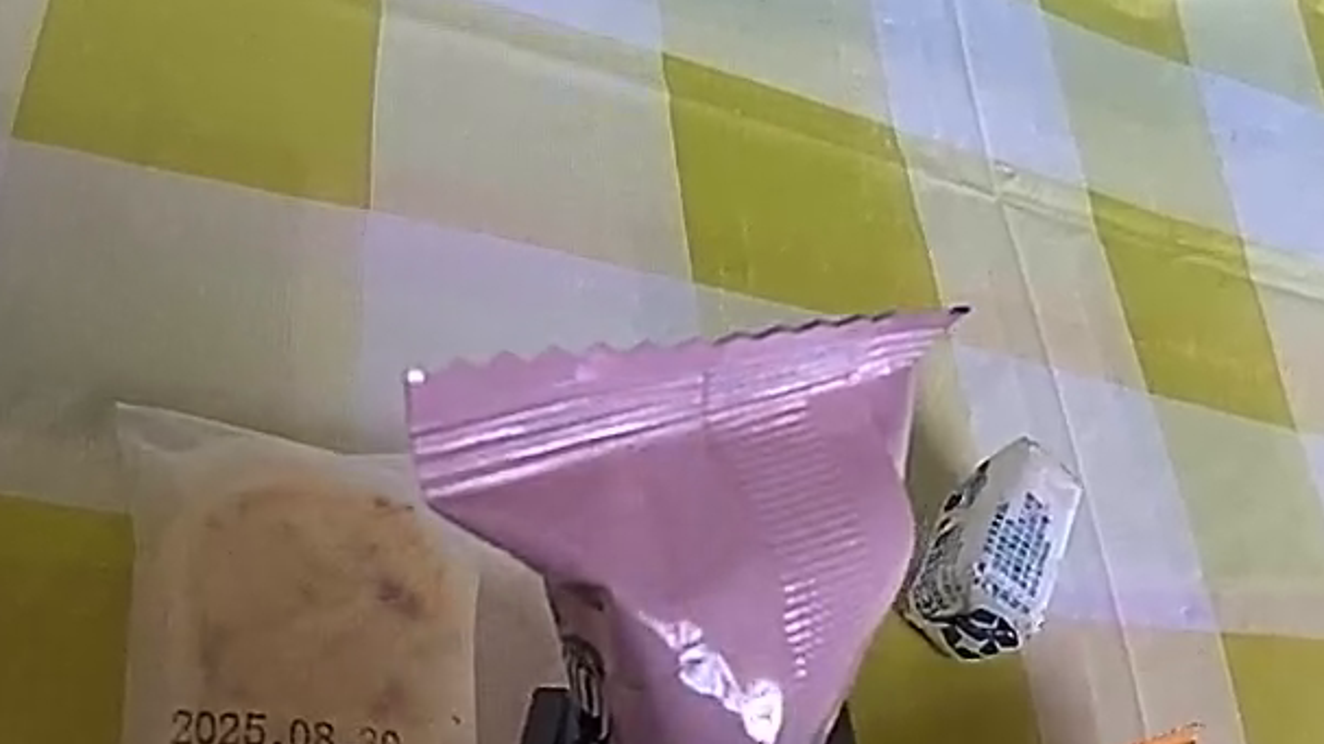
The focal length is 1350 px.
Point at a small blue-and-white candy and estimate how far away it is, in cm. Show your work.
Location: (989, 557)
Edges: (946, 657), (1041, 448)
Size in the image = sqrt((1041 - 946)^2 + (657 - 448)^2) = 230 px
Real size: about 3.7 cm
Depth = focal length * real size / size in the image = 1350 * 3.7 / 230 = 21.7 cm
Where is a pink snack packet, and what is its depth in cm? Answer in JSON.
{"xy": [718, 544], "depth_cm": 10.4}
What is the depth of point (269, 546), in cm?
14.5
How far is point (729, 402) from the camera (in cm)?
10.8
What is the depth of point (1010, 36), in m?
0.318
